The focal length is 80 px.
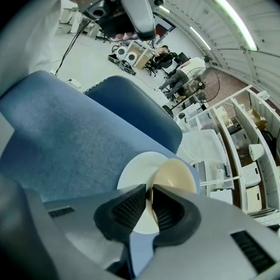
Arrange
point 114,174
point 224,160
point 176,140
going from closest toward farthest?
point 114,174 < point 176,140 < point 224,160

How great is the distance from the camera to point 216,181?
56.7cm

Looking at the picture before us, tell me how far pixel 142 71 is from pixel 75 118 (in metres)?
3.228

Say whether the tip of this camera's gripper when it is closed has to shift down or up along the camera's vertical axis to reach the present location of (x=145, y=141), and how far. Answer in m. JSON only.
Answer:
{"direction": "up", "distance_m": 0.051}

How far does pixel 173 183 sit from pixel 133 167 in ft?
0.254

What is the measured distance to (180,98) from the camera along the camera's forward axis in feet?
7.626

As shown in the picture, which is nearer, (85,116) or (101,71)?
(85,116)

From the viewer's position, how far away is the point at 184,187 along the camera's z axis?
12.7 cm

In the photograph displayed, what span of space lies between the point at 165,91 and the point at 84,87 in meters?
2.433

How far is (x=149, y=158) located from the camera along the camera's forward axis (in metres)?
0.158

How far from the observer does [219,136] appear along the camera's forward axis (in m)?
0.915

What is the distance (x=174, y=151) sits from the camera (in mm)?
262

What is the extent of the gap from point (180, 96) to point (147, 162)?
9.413ft

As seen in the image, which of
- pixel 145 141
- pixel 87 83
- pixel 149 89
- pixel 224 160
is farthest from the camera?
pixel 149 89

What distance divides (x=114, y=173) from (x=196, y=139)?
71.7cm

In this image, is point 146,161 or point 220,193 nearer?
point 146,161

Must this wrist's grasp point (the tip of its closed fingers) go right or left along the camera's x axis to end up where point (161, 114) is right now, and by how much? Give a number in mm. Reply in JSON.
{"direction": "right", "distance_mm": 50}

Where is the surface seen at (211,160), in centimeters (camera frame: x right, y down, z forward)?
(74.3, 21.6, 66.4)

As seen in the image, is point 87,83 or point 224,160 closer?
point 224,160

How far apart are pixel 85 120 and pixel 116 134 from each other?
5.7cm

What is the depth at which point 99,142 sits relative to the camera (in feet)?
0.418

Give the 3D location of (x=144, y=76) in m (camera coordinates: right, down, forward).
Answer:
(0.099, -2.037, 2.272)

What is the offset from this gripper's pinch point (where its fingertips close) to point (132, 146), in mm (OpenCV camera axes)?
(-22, -44, 52)

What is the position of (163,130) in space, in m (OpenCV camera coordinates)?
(0.067, -0.027, 0.232)

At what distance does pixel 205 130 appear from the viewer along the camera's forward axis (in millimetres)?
482

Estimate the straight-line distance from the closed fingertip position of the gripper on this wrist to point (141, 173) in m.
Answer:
0.039

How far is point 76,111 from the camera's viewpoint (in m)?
0.120
